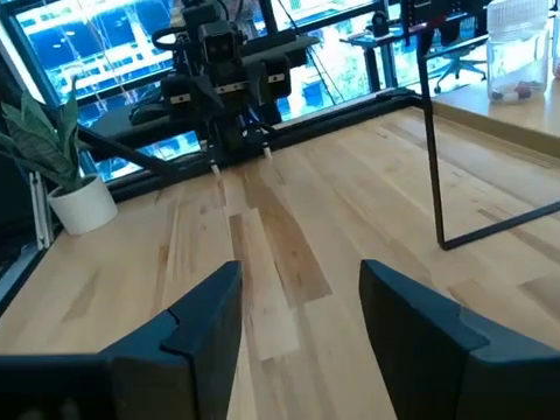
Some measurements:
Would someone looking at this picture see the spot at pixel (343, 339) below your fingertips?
Yes.
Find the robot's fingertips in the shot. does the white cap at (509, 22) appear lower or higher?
Higher.
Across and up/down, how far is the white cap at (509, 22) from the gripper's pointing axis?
Right by 5.0 inches; up by 3.2 inches.
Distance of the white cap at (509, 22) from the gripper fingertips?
Roughly 8.4 inches.
